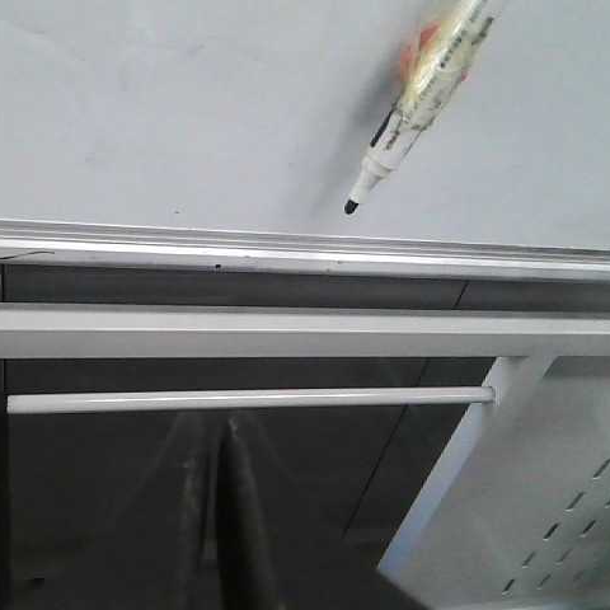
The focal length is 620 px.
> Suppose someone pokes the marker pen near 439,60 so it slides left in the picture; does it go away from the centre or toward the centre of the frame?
toward the centre
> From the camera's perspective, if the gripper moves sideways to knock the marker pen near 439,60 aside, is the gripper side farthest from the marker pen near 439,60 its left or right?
left
